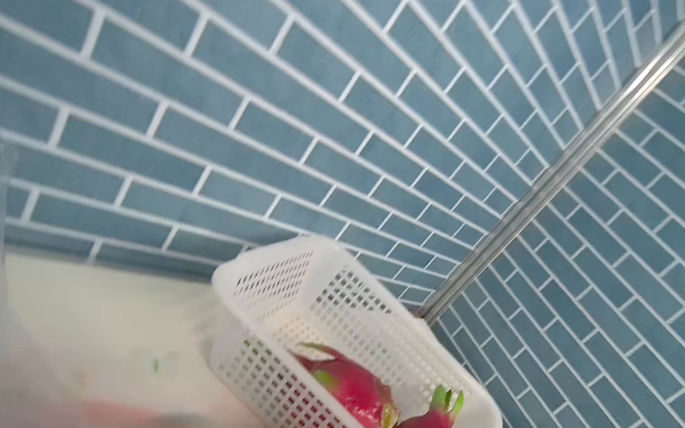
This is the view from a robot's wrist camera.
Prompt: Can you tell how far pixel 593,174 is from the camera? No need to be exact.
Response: 737 millimeters

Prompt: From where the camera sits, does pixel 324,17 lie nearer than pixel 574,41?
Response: Yes

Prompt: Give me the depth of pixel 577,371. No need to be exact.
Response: 664 millimeters

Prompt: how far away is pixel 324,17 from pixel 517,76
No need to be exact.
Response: 306 millimeters

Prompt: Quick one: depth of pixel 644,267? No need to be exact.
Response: 634 millimeters

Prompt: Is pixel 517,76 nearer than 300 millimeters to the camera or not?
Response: No

